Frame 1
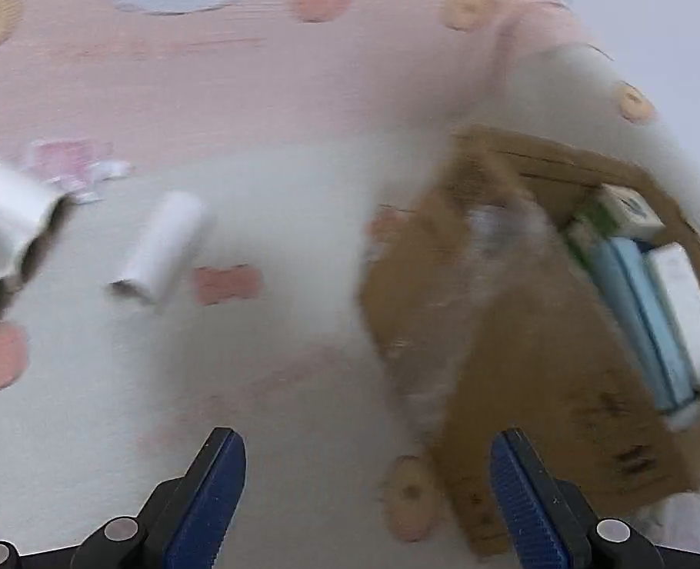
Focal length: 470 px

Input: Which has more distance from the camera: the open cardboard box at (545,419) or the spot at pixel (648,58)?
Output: spot at pixel (648,58)
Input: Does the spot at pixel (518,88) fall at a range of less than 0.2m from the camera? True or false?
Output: false
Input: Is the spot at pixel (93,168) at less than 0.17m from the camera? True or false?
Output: false
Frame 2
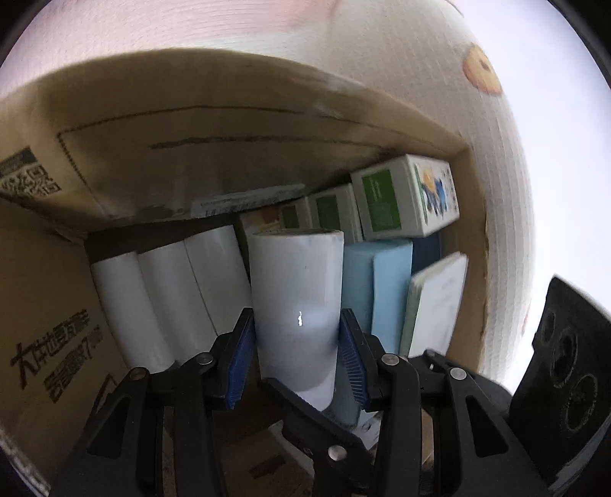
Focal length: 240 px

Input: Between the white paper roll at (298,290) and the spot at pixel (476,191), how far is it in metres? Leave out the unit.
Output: 0.178
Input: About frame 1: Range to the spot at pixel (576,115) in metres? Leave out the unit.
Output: 0.484
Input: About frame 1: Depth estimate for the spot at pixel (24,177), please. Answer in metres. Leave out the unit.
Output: 0.298
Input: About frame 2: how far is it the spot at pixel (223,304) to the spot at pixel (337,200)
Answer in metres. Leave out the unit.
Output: 0.127
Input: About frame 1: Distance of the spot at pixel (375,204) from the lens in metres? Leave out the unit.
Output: 0.491
